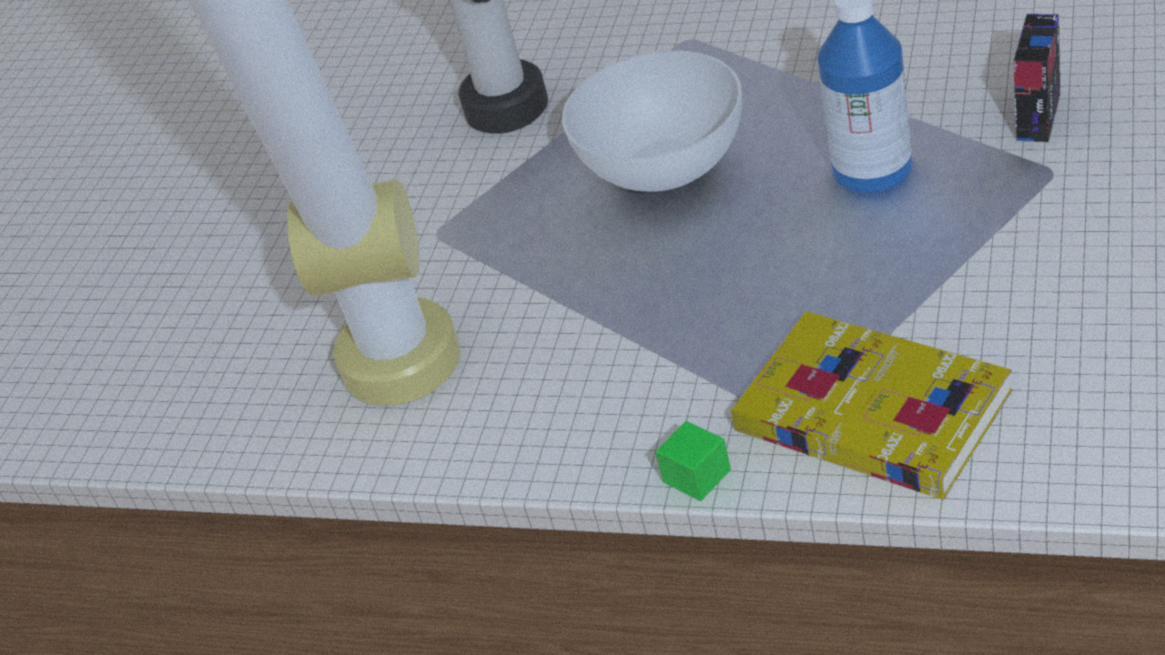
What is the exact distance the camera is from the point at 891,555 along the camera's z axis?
198.7 cm

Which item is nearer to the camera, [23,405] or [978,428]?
[978,428]

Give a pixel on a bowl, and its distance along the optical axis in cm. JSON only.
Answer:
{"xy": [654, 118], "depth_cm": 160.2}

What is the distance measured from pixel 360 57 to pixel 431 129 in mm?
177

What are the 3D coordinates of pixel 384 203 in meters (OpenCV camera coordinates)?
(-0.151, -0.095, 1.314)

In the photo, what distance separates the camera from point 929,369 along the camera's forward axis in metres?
1.285

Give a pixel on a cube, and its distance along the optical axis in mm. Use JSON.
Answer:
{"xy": [693, 460], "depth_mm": 1247}

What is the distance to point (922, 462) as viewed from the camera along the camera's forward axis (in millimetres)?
1220

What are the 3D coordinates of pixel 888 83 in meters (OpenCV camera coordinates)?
(0.252, -0.201, 1.414)

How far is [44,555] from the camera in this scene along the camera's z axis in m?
2.269

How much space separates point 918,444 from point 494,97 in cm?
60.8

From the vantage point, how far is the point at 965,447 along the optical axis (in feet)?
4.047

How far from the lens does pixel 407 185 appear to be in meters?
1.631

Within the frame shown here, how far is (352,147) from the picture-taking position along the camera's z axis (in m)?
1.265

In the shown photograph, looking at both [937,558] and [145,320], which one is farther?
[937,558]

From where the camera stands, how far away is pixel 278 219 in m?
1.632

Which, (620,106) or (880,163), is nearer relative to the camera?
(880,163)

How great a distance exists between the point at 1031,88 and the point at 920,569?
700 mm

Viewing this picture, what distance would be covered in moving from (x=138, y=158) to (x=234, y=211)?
0.168 m
